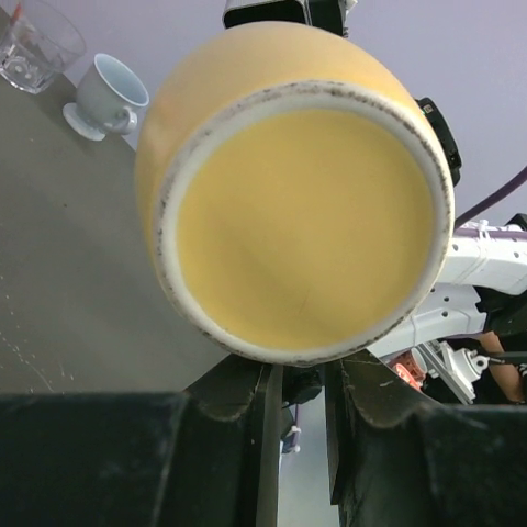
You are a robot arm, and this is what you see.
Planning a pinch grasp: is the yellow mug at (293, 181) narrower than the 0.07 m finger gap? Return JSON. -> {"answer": true}
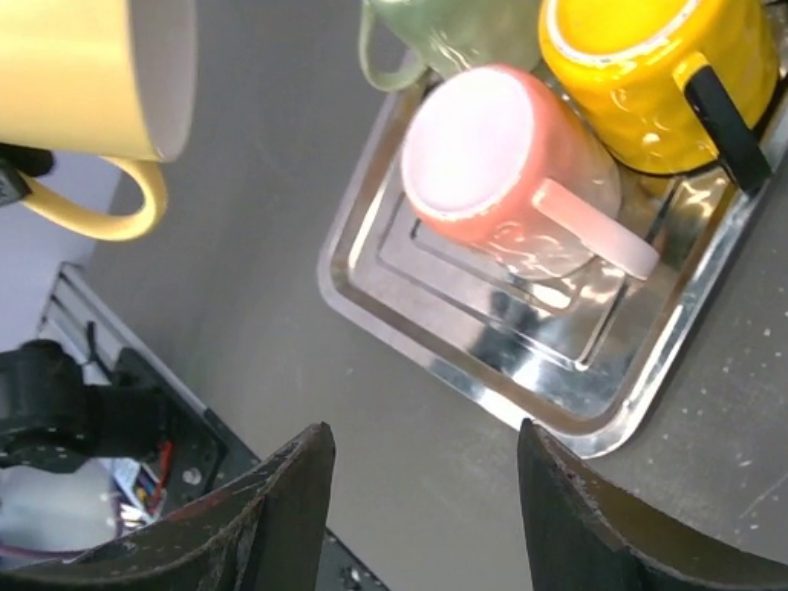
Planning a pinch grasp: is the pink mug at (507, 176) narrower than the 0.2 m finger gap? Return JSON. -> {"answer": true}
